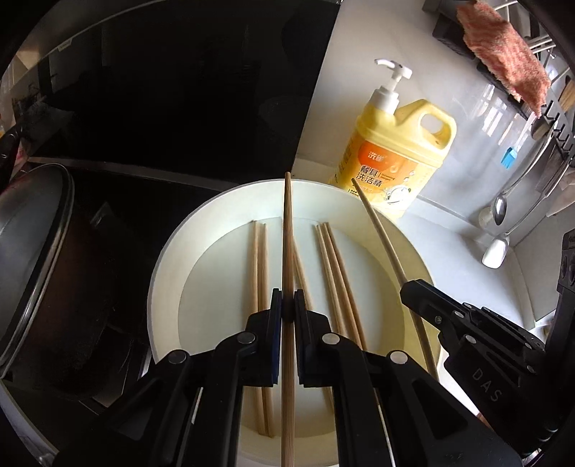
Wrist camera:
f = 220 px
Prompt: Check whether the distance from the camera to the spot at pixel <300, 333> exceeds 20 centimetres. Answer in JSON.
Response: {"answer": false}

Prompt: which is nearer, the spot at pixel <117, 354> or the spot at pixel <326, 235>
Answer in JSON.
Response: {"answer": "spot at pixel <117, 354>"}

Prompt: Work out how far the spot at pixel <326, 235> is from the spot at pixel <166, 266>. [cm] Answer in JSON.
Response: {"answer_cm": 19.4}

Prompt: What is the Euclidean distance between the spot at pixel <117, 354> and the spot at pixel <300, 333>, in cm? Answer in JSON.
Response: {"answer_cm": 17.3}

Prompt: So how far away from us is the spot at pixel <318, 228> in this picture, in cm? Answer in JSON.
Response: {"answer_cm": 28.6}

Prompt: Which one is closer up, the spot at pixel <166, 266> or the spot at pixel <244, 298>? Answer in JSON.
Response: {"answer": "spot at pixel <166, 266>"}

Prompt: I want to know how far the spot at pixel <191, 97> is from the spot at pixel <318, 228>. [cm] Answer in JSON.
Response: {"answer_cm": 24.4}

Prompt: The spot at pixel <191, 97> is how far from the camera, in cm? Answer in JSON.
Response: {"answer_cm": 21.8}

